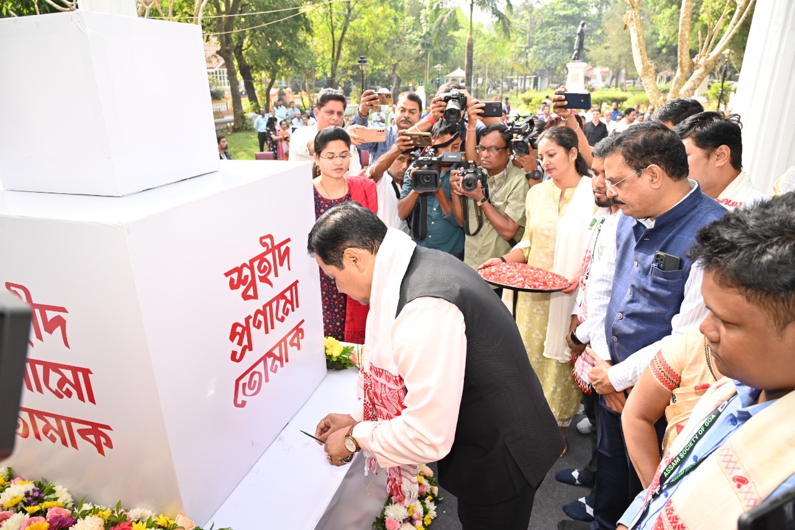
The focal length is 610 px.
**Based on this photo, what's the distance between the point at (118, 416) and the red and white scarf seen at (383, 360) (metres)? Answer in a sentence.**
The distance is about 0.67 m.

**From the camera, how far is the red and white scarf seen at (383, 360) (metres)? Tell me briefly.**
1.63 m, roughly.

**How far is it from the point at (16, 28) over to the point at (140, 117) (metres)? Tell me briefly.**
Straight line: 0.34 m.

